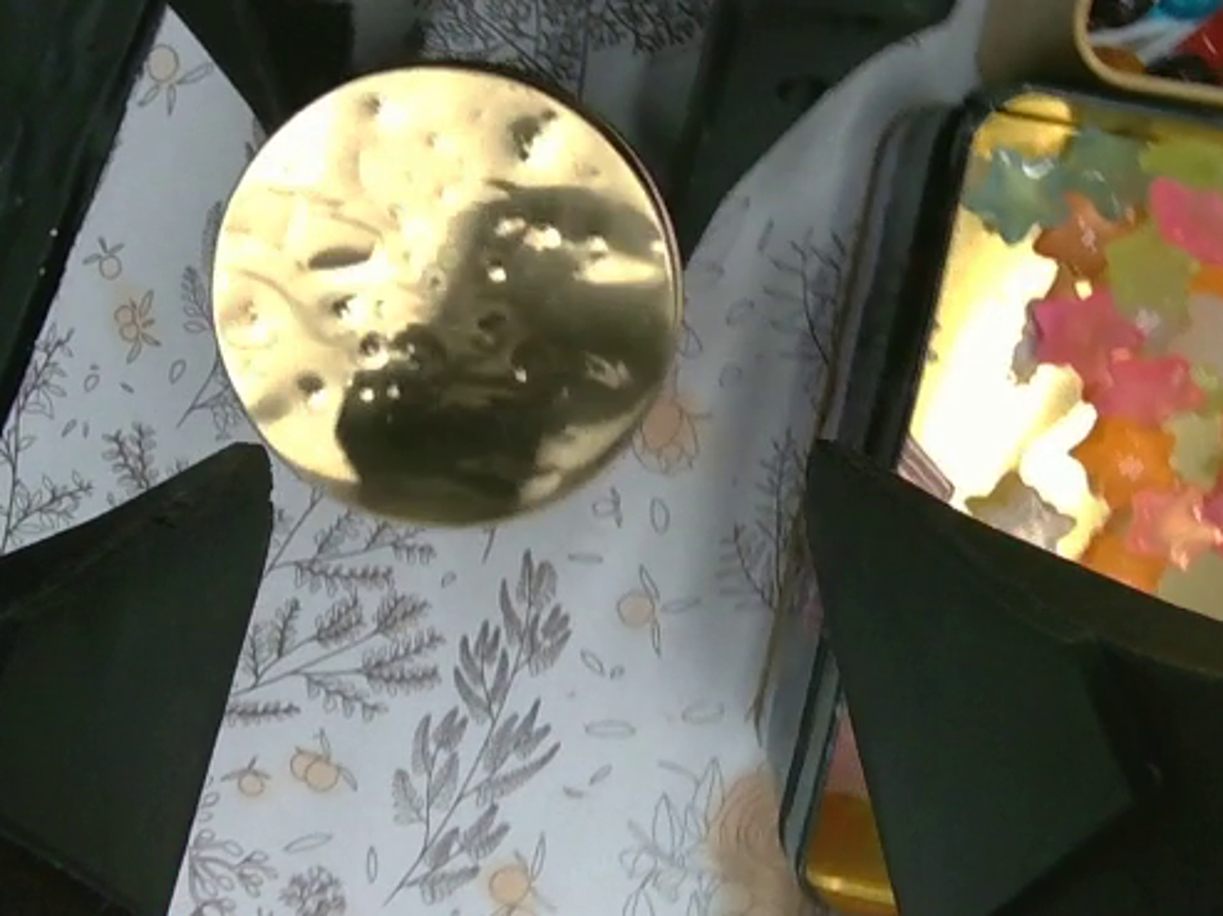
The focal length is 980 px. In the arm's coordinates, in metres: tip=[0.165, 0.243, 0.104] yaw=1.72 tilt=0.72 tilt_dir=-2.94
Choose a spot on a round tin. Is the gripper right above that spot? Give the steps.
Round tin: at (447, 294)
Where the gripper would land: (545, 431)
Offset right in the picture ≈ -0.017 m
Offset up in the picture ≈ 0.024 m
Picture right, in the arm's axes = (cos(yaw), sin(yaw)) = (cos(1.72), sin(1.72)) = (-0.149, 0.989)
Picture up, in the arm's axes = (-sin(yaw), cos(yaw)) = (-0.989, -0.149)
Move = offset right × picture right + offset up × picture up = -0.017 × (-0.149, 0.989) + 0.024 × (-0.989, -0.149) = (-0.021, -0.020) m
New position = tip + move = (0.165, 0.243) + (-0.021, -0.020) = (0.144, 0.223) m
Length of the move = √((-0.021)² + (-0.020)²) = 0.029 m
Lined up (within 0.02 m)? 0.029 ≥ 0.02, so no
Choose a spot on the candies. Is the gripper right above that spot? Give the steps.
Candies: at (1179, 368)
Where the gripper would land: (545, 431)
Offset right in the picture ≈ 0.138 m
Offset up in the picture ≈ 0.004 m
Picture right, in the arm's axes = (cos(yaw), sin(yaw)) = (cos(1.72), sin(1.72)) = (-0.149, 0.989)
Picture up, in the arm's axes = (-sin(yaw), cos(yaw)) = (-0.989, -0.149)
Move = offset right × picture right + offset up × picture up = 0.138 × (-0.149, 0.989) + 0.004 × (-0.989, -0.149) = (-0.025, 0.136) m
New position = tip + move = (0.165, 0.243) + (-0.025, 0.136) = (0.140, 0.379) m
Length of the move = √((-0.025)² + 0.136²) = 0.138 m
Lined up (within 0.02 m)? 0.138 ≥ 0.02, so no
